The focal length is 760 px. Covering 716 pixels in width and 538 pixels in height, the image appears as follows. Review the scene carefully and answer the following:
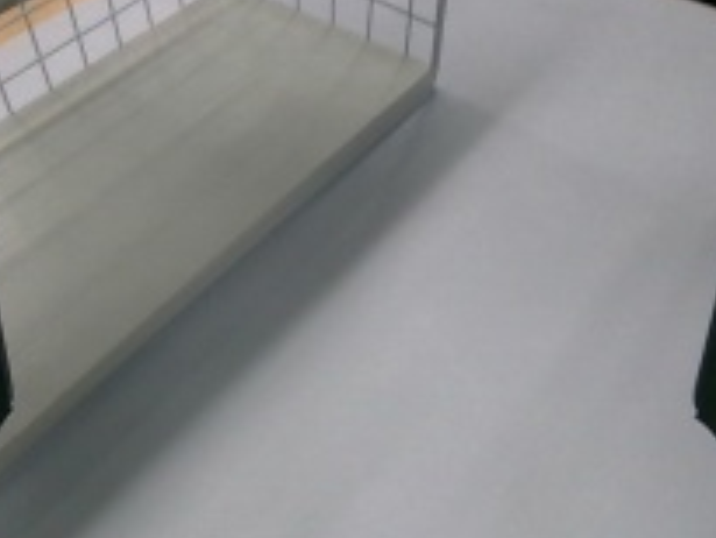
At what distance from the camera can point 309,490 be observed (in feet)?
0.881

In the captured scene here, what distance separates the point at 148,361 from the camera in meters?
0.301

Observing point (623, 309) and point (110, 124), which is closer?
point (623, 309)

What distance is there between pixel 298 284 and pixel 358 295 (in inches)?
1.03

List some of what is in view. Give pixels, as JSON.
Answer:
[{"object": "wire rack", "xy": [137, 144]}]

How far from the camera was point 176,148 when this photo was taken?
1.195ft

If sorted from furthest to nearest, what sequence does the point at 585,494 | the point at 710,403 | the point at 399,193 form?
1. the point at 399,193
2. the point at 585,494
3. the point at 710,403

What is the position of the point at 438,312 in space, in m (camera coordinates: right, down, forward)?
(0.033, 0.018, 0.322)

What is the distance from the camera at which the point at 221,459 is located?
0.275 metres

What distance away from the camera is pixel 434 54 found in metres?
0.407

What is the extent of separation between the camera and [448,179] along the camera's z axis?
1.231 ft

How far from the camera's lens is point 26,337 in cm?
29.0

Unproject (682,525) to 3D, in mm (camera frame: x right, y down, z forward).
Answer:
(111, 88, 267)

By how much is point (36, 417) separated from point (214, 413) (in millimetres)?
65

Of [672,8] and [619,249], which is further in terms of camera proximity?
[672,8]

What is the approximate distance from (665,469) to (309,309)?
148 millimetres

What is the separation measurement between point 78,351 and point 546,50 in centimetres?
31.3

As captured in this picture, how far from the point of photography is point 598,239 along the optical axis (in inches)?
13.90
